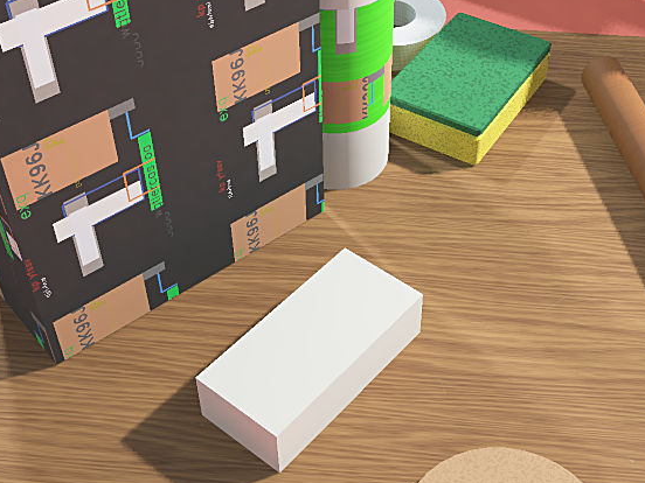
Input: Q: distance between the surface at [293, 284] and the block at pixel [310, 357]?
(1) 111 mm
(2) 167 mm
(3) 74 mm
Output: 3
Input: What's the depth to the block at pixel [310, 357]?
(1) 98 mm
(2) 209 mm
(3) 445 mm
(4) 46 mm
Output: 3
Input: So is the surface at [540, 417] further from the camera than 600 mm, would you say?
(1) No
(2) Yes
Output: 1
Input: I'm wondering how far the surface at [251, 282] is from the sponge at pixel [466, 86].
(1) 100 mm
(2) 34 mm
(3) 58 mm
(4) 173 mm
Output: 4
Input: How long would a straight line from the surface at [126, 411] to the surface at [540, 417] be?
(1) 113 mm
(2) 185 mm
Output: 2
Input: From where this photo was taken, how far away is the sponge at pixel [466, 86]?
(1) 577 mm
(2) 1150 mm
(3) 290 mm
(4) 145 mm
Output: 1
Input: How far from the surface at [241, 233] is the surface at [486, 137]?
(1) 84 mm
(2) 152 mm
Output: 2
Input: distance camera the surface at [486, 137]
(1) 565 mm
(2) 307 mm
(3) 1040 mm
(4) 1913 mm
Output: 1
